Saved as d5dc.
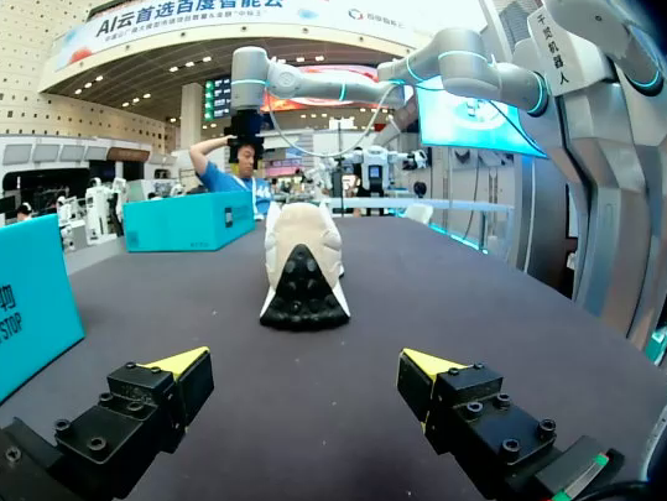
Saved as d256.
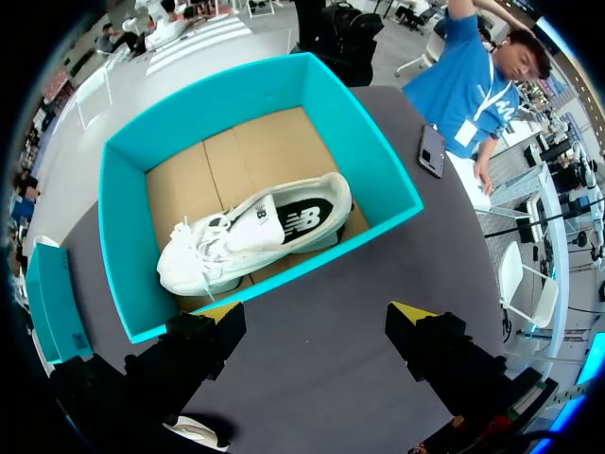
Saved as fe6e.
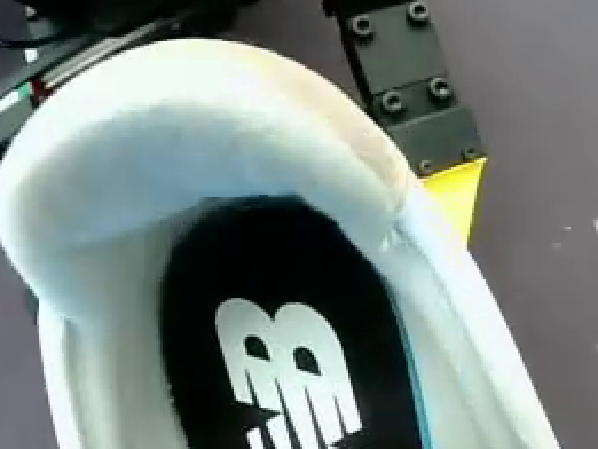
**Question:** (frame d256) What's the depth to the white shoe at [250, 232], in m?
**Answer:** 0.201 metres

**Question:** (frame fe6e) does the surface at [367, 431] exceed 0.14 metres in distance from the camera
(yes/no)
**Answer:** no

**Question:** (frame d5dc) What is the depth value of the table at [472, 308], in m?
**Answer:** 0.286 metres

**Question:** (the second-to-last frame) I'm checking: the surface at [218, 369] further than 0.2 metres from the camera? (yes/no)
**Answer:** no

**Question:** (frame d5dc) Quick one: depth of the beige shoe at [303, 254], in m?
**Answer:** 0.236 metres

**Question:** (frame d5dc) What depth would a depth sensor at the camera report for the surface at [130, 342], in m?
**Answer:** 0.195 metres

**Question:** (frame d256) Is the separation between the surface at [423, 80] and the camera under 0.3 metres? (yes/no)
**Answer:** no

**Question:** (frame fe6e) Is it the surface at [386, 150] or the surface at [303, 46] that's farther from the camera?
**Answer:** the surface at [303, 46]

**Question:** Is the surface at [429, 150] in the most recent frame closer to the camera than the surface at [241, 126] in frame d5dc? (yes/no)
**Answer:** yes

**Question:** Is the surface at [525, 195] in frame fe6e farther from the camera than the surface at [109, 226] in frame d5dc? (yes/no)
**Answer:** no

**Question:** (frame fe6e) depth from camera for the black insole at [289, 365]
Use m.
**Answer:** 0.109 metres

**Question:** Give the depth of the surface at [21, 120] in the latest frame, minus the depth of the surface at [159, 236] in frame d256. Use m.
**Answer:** -0.161 metres

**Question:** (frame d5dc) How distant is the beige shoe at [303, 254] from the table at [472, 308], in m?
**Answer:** 0.216 metres

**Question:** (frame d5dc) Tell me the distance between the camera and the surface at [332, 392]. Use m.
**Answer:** 0.166 metres

